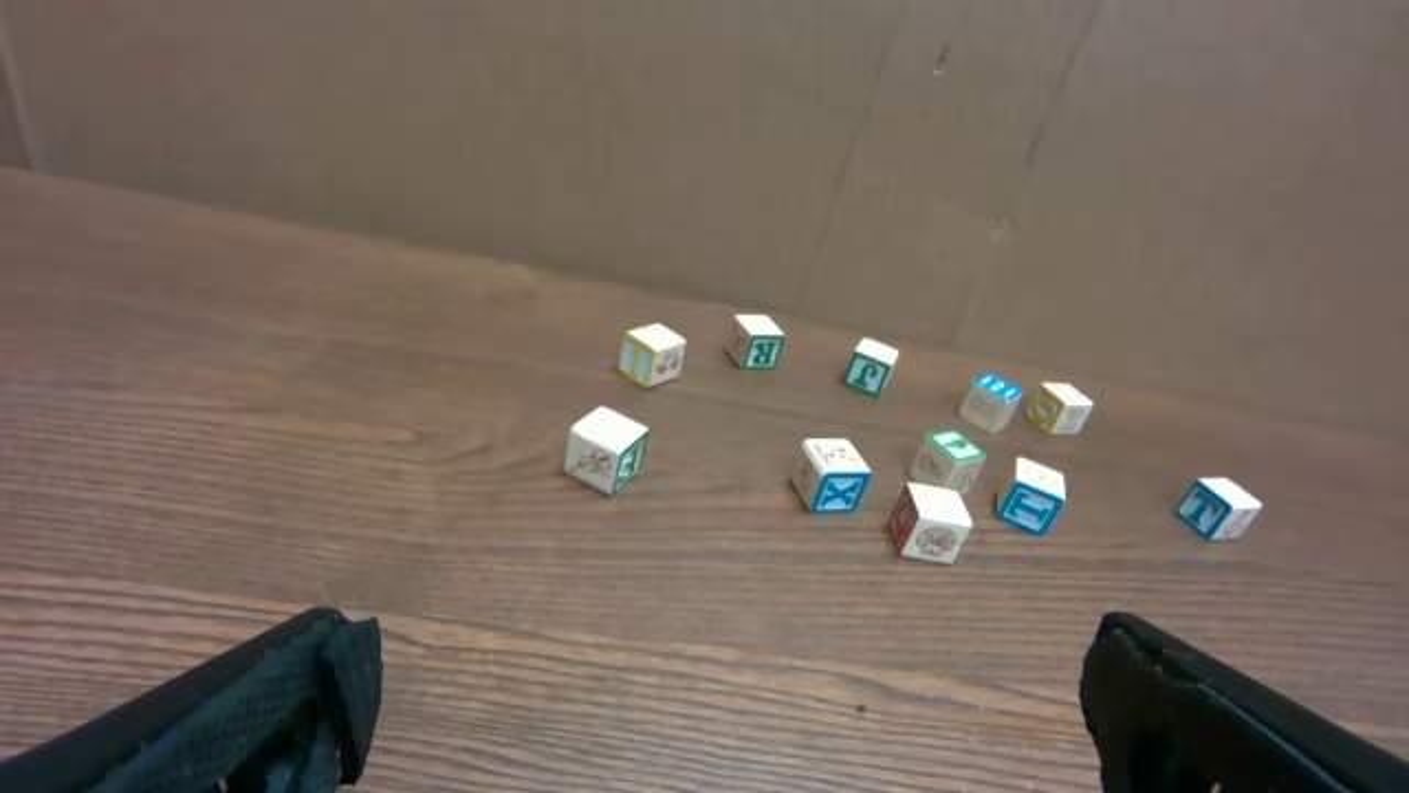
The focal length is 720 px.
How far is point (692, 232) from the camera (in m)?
0.605
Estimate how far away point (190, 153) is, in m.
0.570
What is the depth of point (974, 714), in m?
0.306
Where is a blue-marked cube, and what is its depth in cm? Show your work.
Location: (1035, 498)
Opposite edges: (1017, 527), (1047, 468)
Apparent size = sqrt((1047 - 1017)^2 + (527 - 468)^2) = 66 px
True size: about 4.1 cm
Depth = focal length * true size / apparent size = 720 * 4.1 / 66 = 44.7 cm
